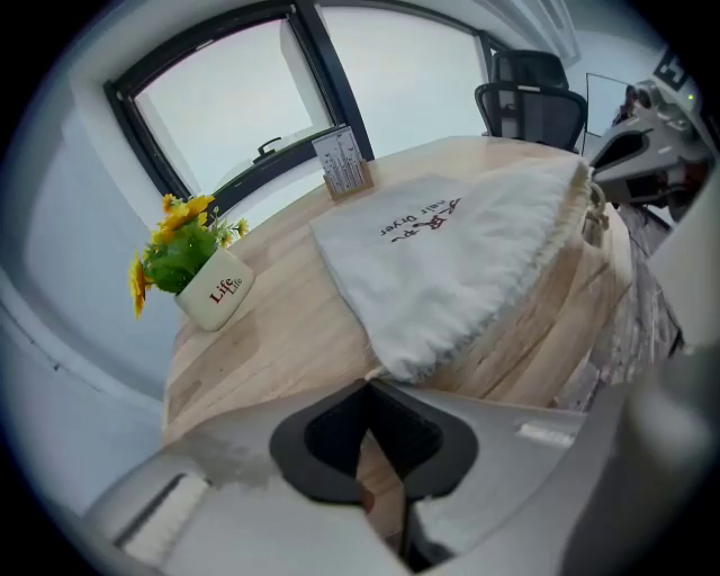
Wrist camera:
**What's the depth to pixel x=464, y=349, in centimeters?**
11.0 centimeters

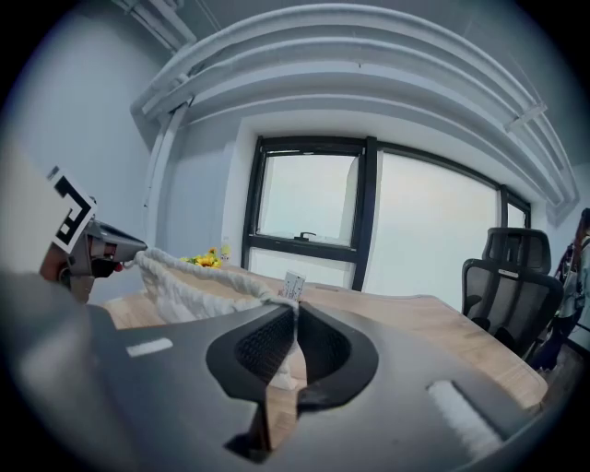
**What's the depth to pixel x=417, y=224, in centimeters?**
85.4 centimeters

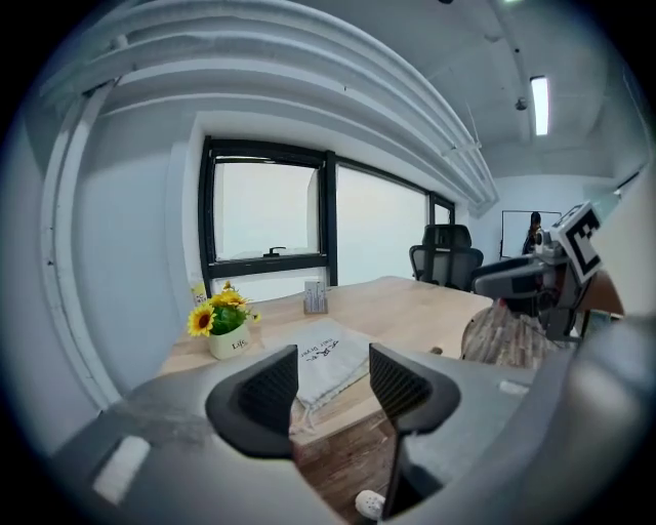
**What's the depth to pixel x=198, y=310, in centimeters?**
31.4 centimeters

